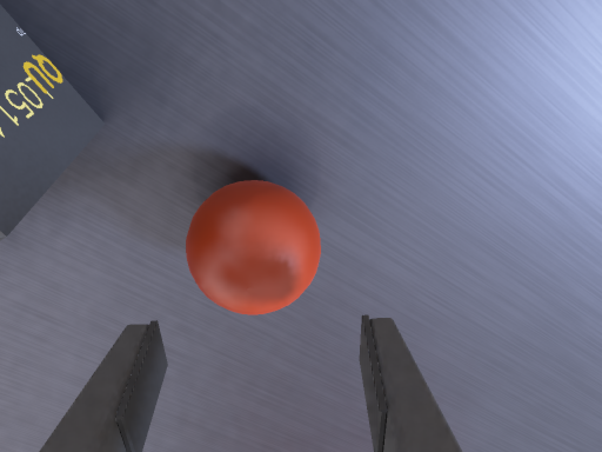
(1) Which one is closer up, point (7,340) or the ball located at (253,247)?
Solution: the ball located at (253,247)
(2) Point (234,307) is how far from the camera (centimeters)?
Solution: around 13.2 centimeters
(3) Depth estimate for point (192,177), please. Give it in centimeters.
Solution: around 15.1 centimeters
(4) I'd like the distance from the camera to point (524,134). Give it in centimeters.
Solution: around 14.7 centimeters
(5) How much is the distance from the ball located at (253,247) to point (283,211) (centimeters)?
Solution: around 1.3 centimeters
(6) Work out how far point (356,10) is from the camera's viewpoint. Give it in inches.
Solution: around 5.0 inches
